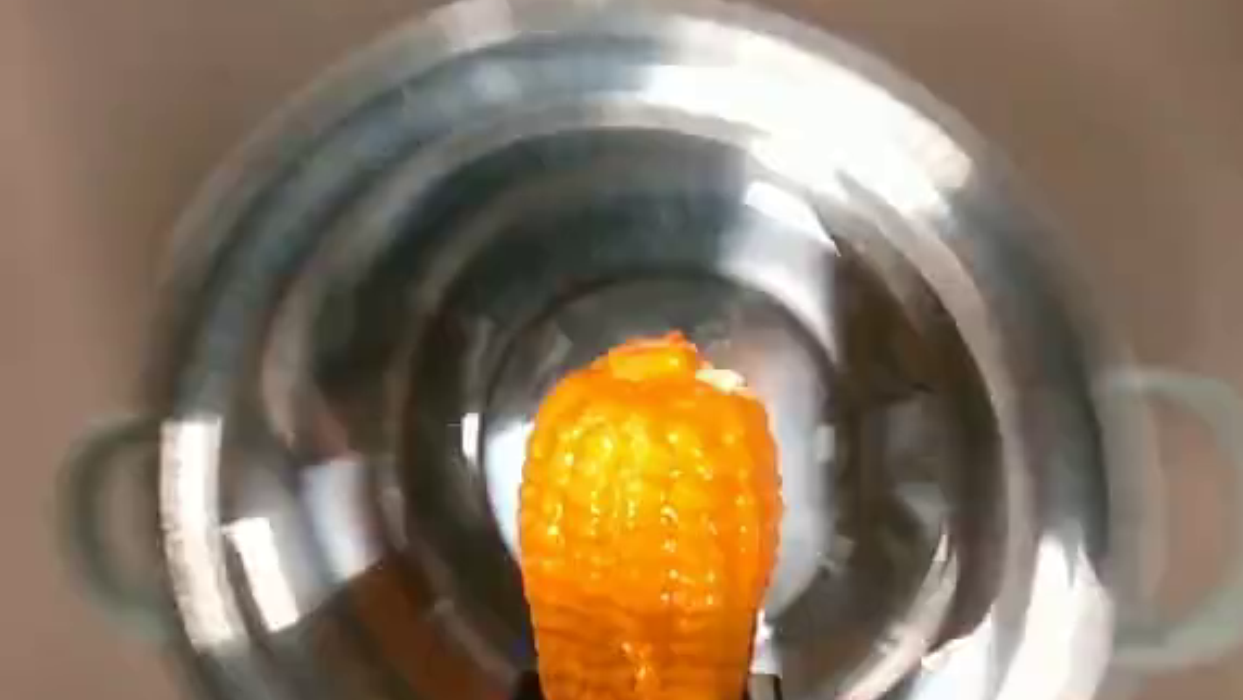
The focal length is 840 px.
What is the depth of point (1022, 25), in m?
0.281
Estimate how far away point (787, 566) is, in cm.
27.5
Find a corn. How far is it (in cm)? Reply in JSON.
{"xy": [646, 525], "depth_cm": 12.6}
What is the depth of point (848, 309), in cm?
26.9
